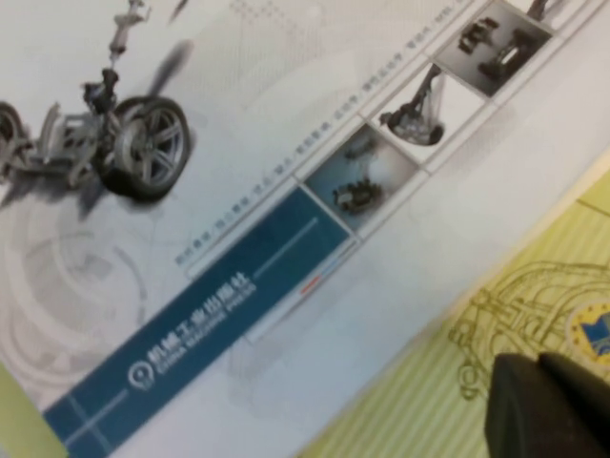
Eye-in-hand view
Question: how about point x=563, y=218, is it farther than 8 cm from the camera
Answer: yes

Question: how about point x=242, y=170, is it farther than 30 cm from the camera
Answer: no

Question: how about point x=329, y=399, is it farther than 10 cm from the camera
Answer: yes

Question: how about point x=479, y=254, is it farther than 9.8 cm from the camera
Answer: yes

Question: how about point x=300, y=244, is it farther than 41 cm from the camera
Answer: no

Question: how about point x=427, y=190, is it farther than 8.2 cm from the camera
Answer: yes

